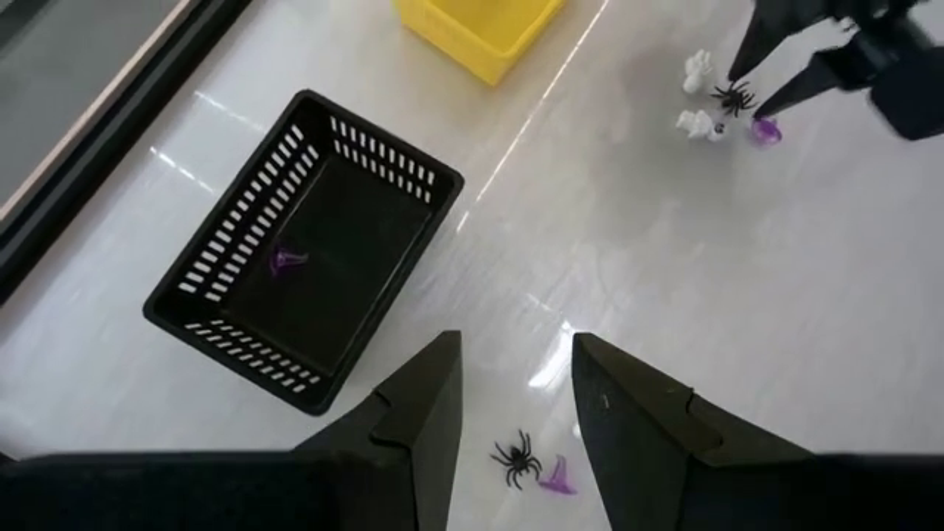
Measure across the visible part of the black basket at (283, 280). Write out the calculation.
Real size ≈ 15.3 cm
Edges: (230, 366), (376, 127)
Size in the image = √((376 − 230)² + (366 − 127)²) = 280 px
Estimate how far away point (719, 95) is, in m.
0.36
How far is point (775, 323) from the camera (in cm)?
33.0
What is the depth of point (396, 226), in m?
0.32
